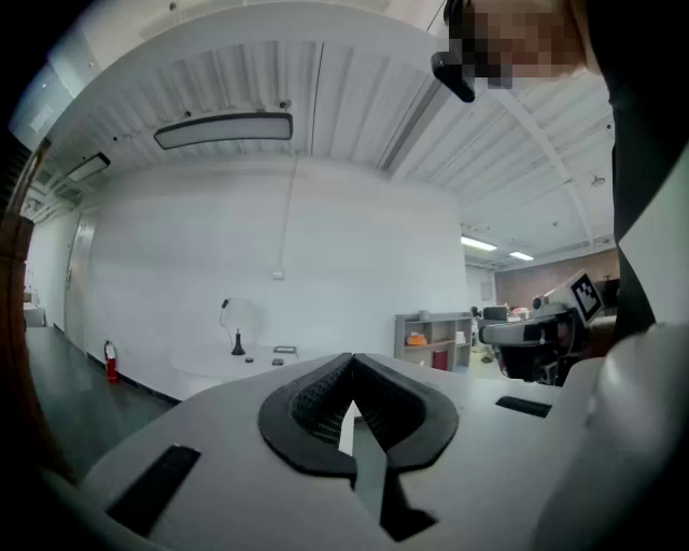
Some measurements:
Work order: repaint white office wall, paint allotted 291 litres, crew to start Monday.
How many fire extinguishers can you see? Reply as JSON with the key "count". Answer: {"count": 1}
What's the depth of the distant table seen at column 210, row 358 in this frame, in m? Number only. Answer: 0.77
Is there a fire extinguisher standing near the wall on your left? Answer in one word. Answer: Yes
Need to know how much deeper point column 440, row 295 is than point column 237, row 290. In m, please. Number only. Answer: 0.44
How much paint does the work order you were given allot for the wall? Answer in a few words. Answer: 291 litres
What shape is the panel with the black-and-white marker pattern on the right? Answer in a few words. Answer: Roughly square or rectangular
